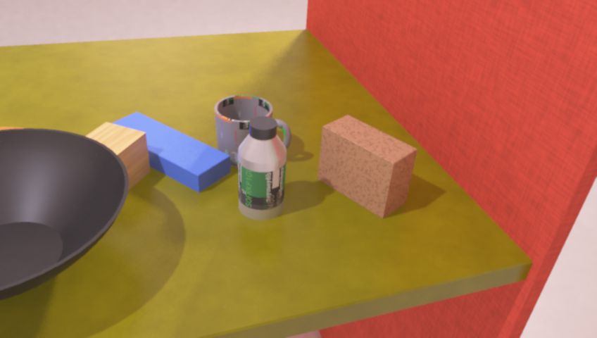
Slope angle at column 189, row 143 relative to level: 0 degrees
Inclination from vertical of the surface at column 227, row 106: 1 degree
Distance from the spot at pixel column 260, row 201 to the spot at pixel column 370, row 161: 132 mm
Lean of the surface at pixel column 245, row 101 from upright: 1 degree
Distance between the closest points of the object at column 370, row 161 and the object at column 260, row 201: 65 mm
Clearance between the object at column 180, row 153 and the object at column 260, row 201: 46 mm
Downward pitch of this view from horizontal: 34 degrees
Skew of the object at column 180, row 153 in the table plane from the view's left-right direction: 35 degrees
